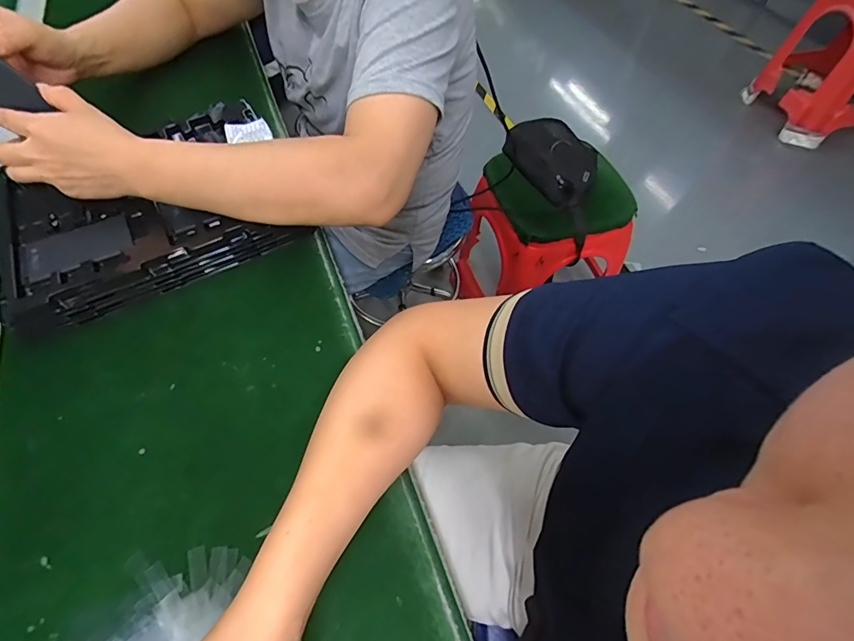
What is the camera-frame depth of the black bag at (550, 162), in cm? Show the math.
Opposite edges: (513, 126), (585, 195)
Actual size parallel to the image plane ≈ 21.4 cm
Size in pixels = √((585 - 513)² + (195 - 126)²) = 100 px
Focal length ≈ 440 px
Depth = focal length × actual size / size in pixels = 440 × 21.4 / 100 = 94.2 cm
